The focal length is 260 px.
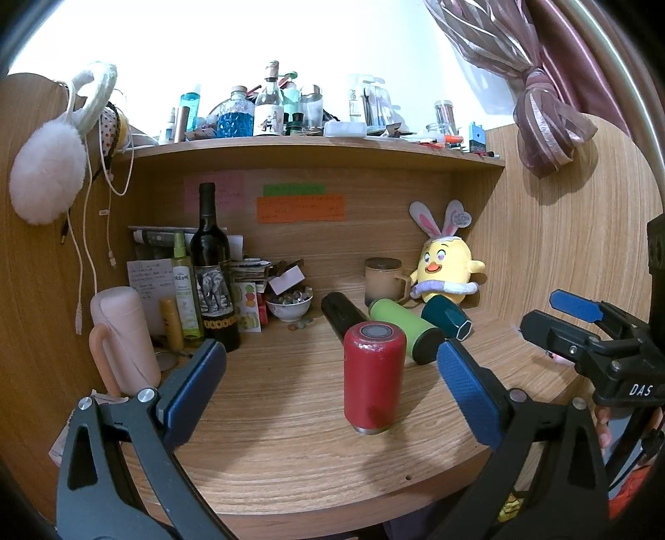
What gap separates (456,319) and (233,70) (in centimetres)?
76.6

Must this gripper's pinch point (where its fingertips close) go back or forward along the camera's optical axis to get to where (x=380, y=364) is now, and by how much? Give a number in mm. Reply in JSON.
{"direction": "forward", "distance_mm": 82}

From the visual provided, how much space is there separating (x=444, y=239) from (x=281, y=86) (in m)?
0.52

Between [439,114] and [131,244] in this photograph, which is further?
[439,114]

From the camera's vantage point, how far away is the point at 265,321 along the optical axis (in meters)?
0.51

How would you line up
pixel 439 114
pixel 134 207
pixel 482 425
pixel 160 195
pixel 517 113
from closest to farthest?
1. pixel 482 425
2. pixel 517 113
3. pixel 134 207
4. pixel 160 195
5. pixel 439 114

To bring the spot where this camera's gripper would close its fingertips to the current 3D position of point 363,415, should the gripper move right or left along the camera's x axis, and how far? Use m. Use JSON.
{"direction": "right", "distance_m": 0.032}

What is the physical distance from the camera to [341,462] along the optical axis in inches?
8.15

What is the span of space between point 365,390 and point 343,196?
0.48m

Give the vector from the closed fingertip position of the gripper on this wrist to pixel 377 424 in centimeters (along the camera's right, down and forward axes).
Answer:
(4.8, 12.7, 9.9)

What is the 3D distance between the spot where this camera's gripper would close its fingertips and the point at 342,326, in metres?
0.30

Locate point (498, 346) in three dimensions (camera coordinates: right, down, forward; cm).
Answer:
(31.8, 14.7, 39.8)

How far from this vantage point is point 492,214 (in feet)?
1.67

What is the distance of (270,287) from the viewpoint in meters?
0.53

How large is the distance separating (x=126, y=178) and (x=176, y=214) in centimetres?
17.8

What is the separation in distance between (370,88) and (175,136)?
0.45 meters

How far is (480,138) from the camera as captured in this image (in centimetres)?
47.5

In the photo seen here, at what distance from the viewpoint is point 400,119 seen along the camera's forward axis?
0.60 meters

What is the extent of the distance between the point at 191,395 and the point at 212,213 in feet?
1.21

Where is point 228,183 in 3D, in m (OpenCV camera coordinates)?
(-0.238, -0.197, 0.528)

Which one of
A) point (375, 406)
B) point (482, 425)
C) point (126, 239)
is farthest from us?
point (126, 239)

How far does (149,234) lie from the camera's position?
37.6 cm

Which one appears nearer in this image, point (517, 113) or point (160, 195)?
point (517, 113)

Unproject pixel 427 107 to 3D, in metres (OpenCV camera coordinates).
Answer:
(0.279, -0.478, 0.606)

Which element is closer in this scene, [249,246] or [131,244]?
[131,244]

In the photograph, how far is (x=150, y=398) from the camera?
6.1cm

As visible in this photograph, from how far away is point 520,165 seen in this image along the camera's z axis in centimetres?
39.8
